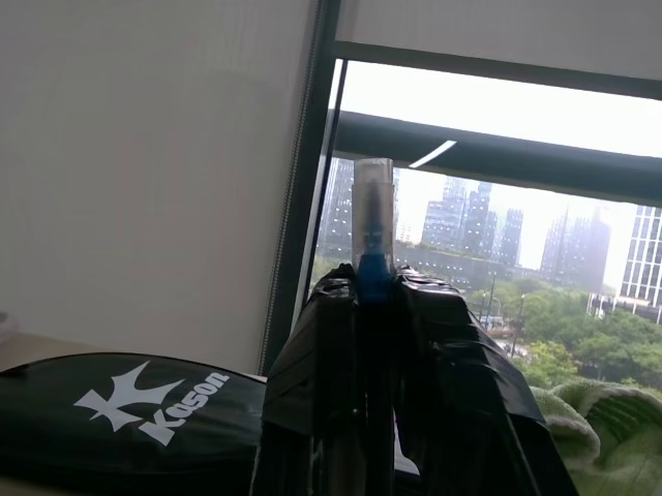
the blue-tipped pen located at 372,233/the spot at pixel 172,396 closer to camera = The blue-tipped pen located at 372,233
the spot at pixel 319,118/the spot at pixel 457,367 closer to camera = The spot at pixel 457,367
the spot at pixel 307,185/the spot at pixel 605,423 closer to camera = The spot at pixel 605,423
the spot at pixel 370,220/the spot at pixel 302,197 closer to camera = The spot at pixel 370,220
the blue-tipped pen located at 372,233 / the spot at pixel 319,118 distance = 64 cm
